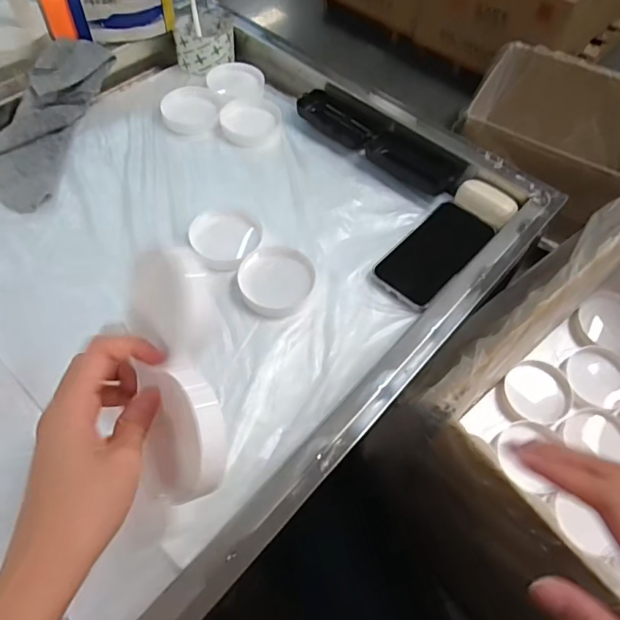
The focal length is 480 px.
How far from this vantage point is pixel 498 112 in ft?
5.690

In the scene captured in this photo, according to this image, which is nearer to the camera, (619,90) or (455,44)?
(619,90)

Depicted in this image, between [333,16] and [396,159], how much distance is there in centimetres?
199.4

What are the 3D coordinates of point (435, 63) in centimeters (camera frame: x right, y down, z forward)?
(52.0, -102.0, 199.9)

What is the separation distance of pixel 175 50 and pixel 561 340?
0.672 metres

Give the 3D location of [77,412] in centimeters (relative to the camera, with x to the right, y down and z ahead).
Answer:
(-12.5, 5.5, 25.9)

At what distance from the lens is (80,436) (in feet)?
0.841

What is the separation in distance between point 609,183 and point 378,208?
89.4 centimetres

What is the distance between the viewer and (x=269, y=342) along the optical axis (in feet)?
1.513

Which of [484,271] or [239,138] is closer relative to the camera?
[484,271]

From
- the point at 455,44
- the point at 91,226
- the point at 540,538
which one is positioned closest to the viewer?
the point at 540,538

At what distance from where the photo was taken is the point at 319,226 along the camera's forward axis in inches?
21.19

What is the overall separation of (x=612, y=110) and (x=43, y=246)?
68.55 inches

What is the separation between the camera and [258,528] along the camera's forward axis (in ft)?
1.111

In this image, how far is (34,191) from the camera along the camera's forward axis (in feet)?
1.803

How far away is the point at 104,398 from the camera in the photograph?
31.5 cm

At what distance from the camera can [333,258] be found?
51.7 cm

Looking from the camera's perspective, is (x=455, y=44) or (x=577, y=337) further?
(x=455, y=44)

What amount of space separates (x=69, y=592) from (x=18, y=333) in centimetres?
29.7

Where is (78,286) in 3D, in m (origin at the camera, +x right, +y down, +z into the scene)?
(-0.237, -0.024, 0.494)

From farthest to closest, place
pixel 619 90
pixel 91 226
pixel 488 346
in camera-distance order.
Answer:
pixel 619 90, pixel 91 226, pixel 488 346

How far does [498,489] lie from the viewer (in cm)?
33.9

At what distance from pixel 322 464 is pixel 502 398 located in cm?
31.3
